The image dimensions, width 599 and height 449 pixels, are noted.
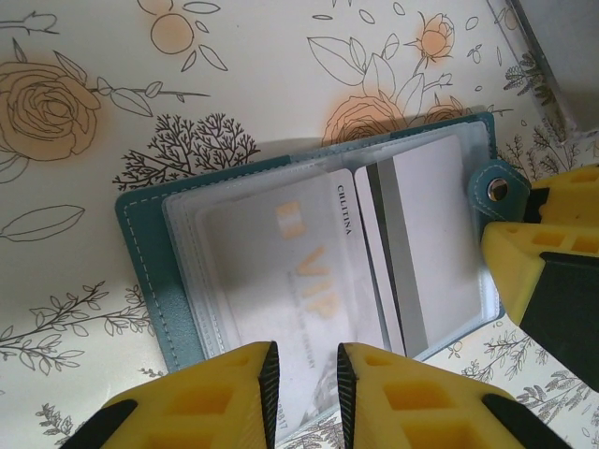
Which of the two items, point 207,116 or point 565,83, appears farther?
point 565,83

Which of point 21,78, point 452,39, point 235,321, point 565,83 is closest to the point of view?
point 21,78

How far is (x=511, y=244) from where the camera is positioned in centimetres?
13.9

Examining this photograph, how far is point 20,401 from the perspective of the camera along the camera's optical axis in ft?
0.35

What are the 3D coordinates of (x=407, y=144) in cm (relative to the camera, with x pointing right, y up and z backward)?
(4.1, 3.2, -14.2)

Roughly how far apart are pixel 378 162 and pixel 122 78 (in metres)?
0.09

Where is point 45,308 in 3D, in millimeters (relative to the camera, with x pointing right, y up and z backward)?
(-75, -24, -106)

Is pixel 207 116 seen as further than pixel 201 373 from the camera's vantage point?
Yes

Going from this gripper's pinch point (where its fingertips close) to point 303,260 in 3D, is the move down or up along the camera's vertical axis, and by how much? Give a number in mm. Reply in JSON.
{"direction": "up", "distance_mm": 22}

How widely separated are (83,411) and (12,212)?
0.213 ft

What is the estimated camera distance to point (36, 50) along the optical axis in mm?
96

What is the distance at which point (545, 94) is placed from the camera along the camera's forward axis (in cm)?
18.4

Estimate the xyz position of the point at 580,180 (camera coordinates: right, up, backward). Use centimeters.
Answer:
(12.8, 2.1, -16.6)

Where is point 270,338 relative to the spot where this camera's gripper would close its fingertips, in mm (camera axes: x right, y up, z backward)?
(-13, -5, -32)

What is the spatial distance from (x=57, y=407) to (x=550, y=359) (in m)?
0.25

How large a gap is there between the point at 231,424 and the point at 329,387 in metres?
0.09

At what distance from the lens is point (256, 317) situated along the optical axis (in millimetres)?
124

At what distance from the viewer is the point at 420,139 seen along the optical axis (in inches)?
5.70

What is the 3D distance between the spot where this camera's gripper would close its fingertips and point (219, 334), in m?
0.04

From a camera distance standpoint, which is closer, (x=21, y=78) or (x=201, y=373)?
(x=201, y=373)

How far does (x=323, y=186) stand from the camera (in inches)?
5.05

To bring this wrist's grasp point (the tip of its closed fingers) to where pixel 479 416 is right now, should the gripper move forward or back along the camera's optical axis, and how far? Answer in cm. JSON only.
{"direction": "back", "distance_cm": 3.7}

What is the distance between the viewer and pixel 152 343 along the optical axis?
120 millimetres

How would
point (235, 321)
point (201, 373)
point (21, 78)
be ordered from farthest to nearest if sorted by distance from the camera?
point (235, 321) > point (21, 78) > point (201, 373)

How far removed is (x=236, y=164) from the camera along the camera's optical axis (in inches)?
4.86

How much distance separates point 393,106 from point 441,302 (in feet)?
0.28
